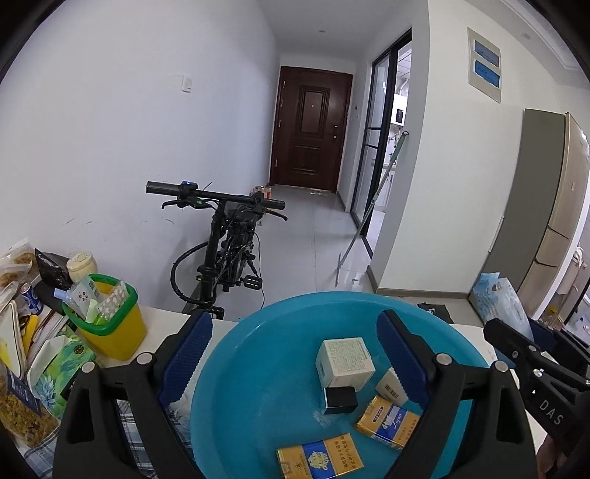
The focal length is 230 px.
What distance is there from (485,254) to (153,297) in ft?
7.58

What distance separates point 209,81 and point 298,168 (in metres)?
2.93

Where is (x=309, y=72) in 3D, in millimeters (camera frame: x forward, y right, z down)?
(2946, 257, -2944)

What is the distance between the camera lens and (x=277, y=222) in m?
2.63

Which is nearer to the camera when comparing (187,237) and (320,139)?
(187,237)

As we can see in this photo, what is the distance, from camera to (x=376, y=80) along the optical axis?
2047 millimetres

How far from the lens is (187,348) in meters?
0.08

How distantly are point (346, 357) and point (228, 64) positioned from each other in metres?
1.75

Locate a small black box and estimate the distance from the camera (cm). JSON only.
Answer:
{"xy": [341, 400], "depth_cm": 22.8}

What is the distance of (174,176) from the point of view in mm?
947

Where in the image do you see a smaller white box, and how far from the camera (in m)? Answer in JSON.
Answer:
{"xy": [391, 387], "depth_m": 0.238}

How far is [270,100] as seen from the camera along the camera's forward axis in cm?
272.4

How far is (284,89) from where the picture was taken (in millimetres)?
3125

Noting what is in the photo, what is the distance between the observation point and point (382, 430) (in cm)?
19.1

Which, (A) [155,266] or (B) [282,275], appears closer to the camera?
(A) [155,266]

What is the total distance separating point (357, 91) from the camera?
9.009 feet

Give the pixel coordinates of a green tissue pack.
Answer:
(63, 365)

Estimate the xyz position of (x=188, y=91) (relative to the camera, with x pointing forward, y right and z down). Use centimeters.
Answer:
(83.1, -52.5, -77.9)

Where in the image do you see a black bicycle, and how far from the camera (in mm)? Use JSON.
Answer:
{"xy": [229, 251], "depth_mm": 1075}

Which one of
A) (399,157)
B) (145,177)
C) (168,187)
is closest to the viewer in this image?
(168,187)

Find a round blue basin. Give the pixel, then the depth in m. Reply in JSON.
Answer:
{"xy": [258, 369], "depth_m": 0.238}

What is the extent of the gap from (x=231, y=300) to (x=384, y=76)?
2637 mm
